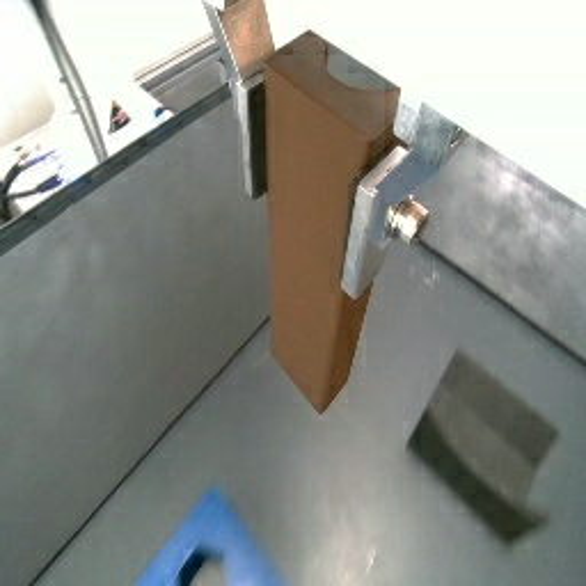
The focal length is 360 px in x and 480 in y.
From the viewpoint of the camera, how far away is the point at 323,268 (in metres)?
0.15

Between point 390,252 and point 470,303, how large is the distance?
0.12 m

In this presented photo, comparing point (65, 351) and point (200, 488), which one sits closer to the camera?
point (65, 351)

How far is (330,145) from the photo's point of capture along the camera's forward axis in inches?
4.52

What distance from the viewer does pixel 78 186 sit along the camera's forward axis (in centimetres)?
38.8

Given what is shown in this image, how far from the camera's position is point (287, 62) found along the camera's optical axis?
12.3cm

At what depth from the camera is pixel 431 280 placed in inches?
20.74

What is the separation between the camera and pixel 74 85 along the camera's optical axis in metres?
0.46

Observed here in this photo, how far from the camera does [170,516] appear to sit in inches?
14.74

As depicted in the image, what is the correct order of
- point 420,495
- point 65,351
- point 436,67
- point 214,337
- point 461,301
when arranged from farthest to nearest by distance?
point 461,301 > point 214,337 > point 420,495 > point 65,351 > point 436,67

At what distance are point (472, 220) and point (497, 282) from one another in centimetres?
7.5

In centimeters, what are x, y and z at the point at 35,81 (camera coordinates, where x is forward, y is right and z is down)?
(68.8, -48.6, -31.2)

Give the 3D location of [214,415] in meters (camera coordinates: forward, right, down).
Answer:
(0.427, -0.086, 0.107)

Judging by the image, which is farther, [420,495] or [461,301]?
[461,301]

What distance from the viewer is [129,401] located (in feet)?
1.28

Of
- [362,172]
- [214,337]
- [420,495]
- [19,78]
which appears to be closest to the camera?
[362,172]

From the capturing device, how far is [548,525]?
14.68 inches

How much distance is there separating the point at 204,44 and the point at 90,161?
1.658 ft

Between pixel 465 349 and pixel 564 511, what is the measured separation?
0.533 ft

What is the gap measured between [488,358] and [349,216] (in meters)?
0.43

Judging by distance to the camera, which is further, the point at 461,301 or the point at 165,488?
the point at 461,301

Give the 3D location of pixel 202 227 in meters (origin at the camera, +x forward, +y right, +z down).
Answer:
(0.432, -0.101, -0.061)

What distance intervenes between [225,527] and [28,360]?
22.2cm
